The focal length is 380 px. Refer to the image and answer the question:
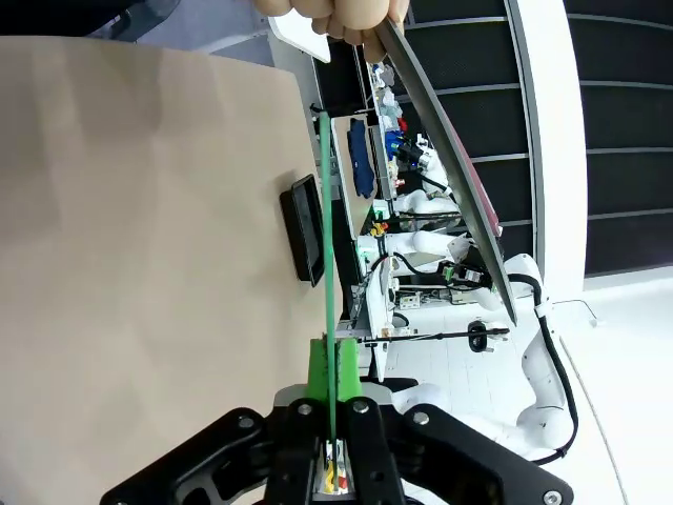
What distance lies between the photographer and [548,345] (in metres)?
0.818

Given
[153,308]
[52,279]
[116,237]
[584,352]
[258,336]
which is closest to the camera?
[52,279]

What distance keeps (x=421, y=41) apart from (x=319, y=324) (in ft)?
13.929

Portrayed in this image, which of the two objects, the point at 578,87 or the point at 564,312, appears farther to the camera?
the point at 564,312

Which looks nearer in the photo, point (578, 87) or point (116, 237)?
point (116, 237)

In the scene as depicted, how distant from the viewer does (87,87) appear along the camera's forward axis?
0.239m

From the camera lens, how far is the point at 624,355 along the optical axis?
10.211 feet

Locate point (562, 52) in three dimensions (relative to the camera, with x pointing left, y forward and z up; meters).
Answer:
(-2.633, 3.413, 2.398)

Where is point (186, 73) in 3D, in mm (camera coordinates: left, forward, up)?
(172, 380, 213)

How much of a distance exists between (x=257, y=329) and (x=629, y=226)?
5524 millimetres

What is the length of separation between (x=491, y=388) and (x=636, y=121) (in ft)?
12.702

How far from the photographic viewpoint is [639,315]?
3.600 metres

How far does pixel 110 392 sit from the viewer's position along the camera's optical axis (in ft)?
0.806

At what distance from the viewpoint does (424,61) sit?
398.8 centimetres

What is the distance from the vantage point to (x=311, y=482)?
0.257ft

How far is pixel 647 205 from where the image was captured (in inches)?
155.47

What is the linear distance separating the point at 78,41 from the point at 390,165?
3.770 meters

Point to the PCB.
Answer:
[328,242]
